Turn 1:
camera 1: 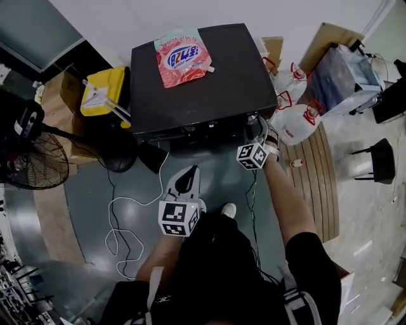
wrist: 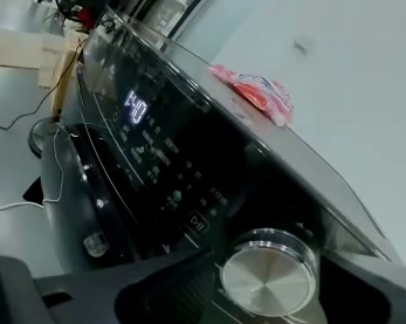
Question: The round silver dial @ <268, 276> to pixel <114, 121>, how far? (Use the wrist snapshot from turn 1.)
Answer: about 18.3 centimetres

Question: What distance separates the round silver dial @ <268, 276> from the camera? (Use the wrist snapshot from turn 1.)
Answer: about 9.1 centimetres

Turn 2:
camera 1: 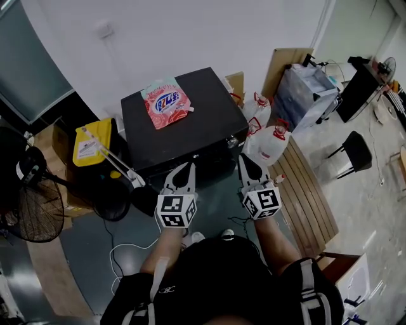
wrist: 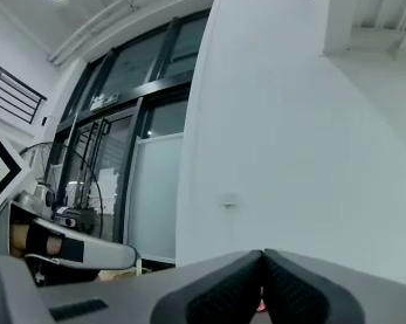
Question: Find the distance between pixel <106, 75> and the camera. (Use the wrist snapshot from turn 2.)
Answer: about 346.6 centimetres

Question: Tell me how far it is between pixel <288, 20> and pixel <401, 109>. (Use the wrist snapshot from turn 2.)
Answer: about 142.4 centimetres

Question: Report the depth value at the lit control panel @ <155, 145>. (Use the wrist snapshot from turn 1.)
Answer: about 14.3 centimetres

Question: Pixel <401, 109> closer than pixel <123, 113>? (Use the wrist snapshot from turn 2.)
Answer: yes

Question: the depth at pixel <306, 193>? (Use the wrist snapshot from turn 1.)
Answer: about 10.0 centimetres

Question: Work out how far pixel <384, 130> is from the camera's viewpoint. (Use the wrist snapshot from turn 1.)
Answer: about 50.7 centimetres

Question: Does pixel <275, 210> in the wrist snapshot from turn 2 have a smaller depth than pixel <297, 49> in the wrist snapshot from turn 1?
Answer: no

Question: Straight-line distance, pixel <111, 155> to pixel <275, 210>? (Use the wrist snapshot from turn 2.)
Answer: about 217.3 centimetres

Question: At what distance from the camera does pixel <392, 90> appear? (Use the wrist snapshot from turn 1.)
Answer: about 46.0 centimetres

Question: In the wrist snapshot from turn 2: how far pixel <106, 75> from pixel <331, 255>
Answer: about 446.1 centimetres

